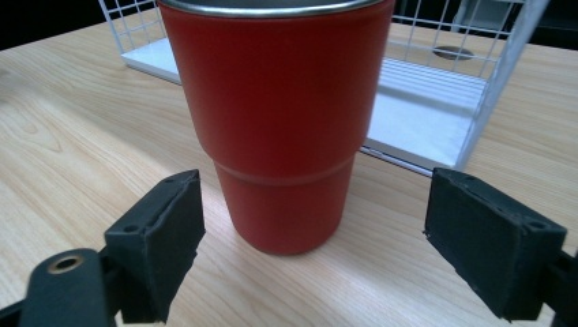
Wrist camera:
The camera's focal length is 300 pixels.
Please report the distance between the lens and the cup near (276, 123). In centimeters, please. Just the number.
10.4
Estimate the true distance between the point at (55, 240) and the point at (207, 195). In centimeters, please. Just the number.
9.6
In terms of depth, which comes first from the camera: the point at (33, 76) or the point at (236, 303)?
point at (236, 303)
